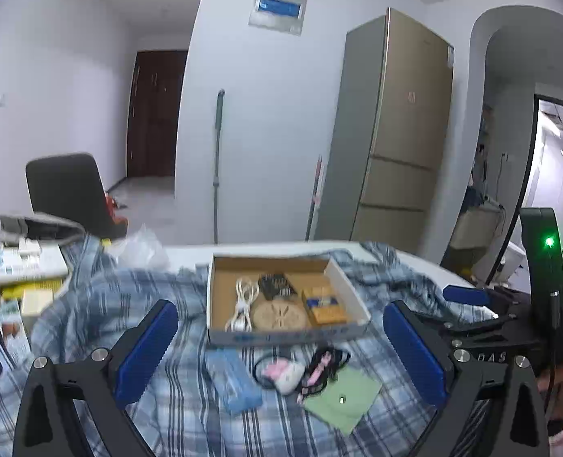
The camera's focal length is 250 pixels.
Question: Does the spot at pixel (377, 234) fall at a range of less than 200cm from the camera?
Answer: Yep

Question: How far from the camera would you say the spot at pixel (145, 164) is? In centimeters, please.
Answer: Roughly 353.5cm

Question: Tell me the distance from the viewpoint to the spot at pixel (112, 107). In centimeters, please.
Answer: Roughly 250.3cm

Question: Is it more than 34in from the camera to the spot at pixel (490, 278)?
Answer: Yep

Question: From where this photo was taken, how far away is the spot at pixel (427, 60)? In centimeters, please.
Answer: Roughly 91.6cm

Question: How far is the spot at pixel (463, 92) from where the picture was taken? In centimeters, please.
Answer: Roughly 114.4cm

